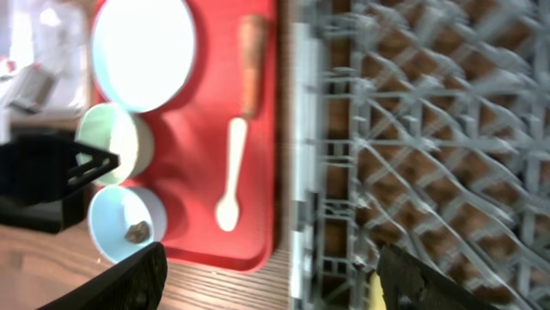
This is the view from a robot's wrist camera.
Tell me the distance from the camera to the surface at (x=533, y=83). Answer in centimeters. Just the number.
26.4
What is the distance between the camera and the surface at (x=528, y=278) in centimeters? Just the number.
28.1
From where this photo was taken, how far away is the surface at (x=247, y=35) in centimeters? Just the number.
33.5
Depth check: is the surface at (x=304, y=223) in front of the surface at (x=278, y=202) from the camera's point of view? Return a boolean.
True
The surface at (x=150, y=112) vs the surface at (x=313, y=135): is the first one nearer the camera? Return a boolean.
False
